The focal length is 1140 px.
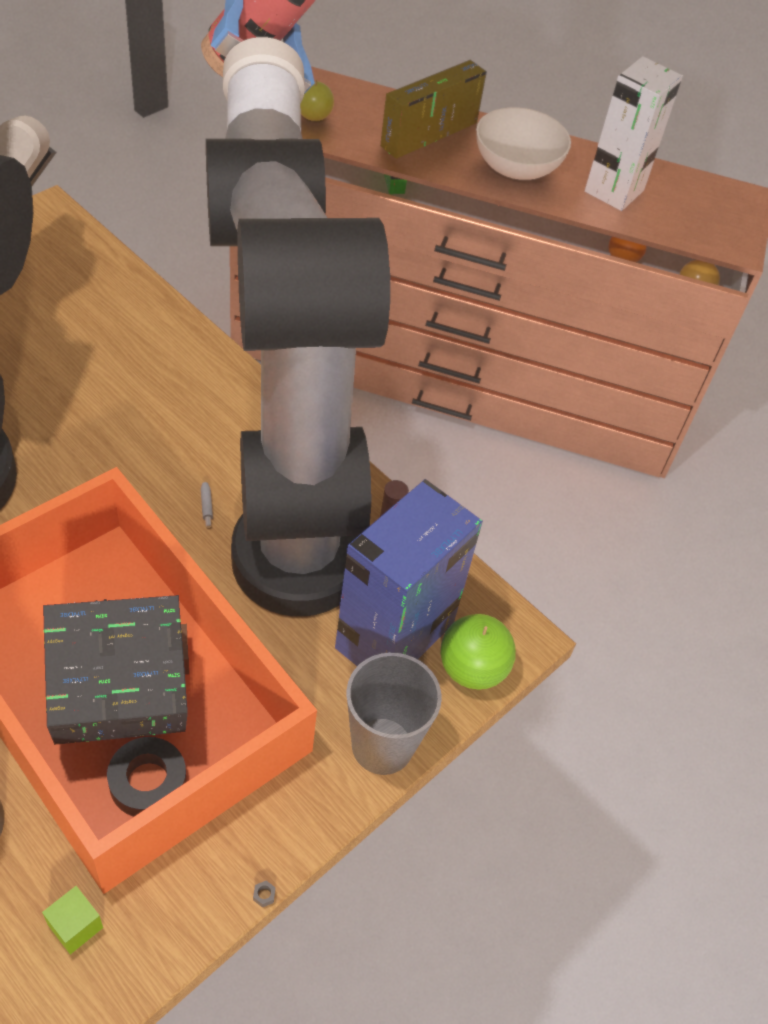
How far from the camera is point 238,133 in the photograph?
1050 millimetres

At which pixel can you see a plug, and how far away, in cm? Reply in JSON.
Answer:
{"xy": [206, 504], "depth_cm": 109.6}

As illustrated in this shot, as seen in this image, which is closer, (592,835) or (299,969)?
(299,969)

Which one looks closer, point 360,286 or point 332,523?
point 360,286

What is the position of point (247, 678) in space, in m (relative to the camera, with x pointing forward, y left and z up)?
(0.981, 0.117, -0.143)

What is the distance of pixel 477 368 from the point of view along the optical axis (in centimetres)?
207.3

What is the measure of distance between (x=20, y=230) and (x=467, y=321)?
1.174 m

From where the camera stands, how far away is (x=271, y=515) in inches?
36.98

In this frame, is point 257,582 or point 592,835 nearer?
point 257,582

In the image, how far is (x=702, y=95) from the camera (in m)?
2.974

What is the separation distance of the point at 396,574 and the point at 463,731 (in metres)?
0.186

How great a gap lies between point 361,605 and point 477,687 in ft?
0.436

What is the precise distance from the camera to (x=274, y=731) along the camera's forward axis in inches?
35.07

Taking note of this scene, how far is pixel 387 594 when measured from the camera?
0.902 m

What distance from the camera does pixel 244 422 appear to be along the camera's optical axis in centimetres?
117.6

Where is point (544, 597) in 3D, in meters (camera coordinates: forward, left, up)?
(1.979, -0.278, -0.148)

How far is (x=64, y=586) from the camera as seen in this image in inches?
40.70

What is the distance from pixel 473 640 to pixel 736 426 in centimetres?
146.4
